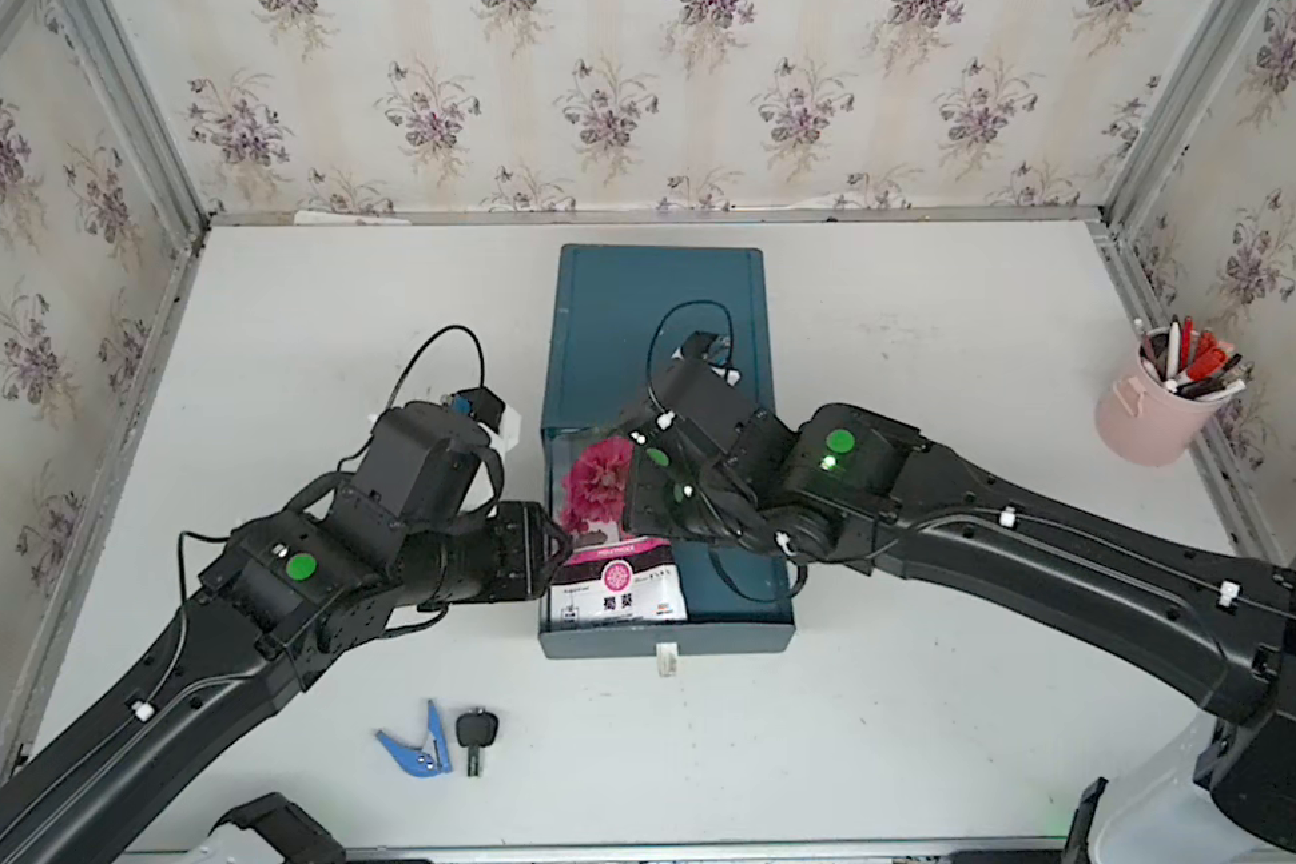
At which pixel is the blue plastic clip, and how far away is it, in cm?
(432, 759), 80.1 cm
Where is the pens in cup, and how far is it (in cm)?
(1191, 365), 96.9 cm
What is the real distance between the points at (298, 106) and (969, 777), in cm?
97.0
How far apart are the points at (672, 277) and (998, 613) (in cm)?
43.7
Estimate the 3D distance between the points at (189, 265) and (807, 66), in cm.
79.8
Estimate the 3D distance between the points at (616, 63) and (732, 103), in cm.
14.9
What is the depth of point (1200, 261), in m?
1.135
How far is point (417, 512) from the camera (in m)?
0.568
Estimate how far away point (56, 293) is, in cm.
99.0
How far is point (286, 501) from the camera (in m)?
0.565
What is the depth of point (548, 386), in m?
0.798
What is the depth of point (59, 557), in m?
0.977
